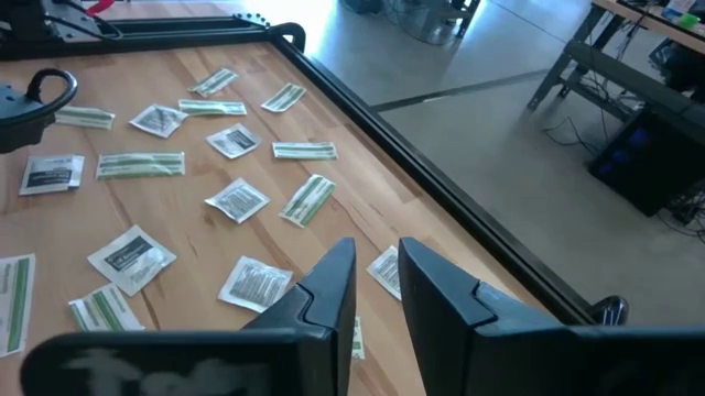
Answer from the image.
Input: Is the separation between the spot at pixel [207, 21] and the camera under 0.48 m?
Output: no
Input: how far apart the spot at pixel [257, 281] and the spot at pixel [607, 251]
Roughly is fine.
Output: approximately 2.1 m
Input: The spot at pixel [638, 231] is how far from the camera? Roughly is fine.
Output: approximately 2.1 m
